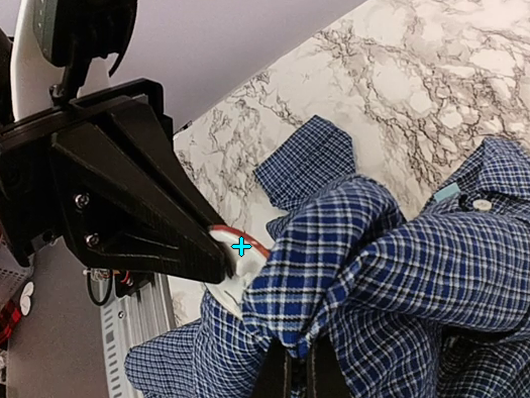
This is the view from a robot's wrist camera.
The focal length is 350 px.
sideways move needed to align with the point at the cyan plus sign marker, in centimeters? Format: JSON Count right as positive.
{"right_cm": -1.5}
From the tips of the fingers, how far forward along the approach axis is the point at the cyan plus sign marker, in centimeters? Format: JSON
{"answer_cm": 2.4}
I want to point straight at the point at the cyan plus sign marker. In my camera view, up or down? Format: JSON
{"answer": "up"}
